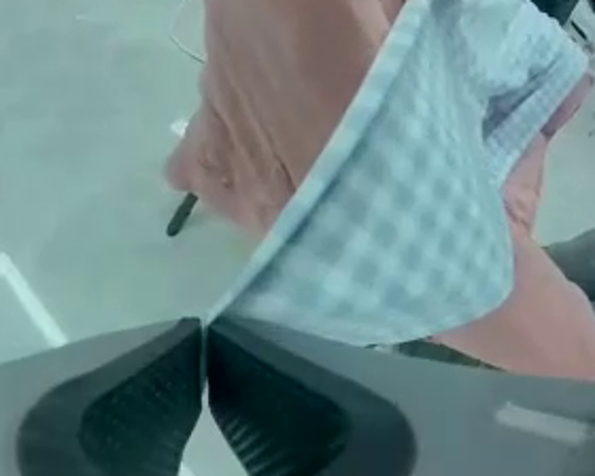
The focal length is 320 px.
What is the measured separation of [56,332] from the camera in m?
0.619

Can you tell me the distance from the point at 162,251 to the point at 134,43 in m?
0.750

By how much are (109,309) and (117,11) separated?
1078 mm

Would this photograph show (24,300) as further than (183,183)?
Yes

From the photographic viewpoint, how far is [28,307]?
60.2 cm

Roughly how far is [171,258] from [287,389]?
2.390 ft

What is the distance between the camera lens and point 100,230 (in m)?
0.699

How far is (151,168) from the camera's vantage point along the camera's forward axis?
782 mm

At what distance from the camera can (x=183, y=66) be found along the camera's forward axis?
0.908 m

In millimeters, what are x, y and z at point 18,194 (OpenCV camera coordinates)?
(-721, -81, 631)

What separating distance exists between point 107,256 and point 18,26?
98.4cm

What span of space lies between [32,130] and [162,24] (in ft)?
2.053

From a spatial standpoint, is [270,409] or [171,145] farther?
[171,145]

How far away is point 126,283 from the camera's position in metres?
0.699

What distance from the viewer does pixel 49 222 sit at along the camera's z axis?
2.145 feet

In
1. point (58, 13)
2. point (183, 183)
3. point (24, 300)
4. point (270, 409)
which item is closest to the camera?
point (270, 409)

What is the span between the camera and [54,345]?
0.613 m

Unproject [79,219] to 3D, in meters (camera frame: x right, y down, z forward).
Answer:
(-0.537, -0.024, 0.684)

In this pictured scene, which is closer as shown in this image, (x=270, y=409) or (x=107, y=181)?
(x=270, y=409)

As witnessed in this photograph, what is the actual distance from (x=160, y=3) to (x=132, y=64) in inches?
14.77

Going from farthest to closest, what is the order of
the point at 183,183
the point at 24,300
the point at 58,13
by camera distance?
the point at 58,13, the point at 24,300, the point at 183,183

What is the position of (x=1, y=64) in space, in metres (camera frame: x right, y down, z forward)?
(-0.974, -0.551, 0.663)

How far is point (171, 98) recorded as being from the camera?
33.73 inches
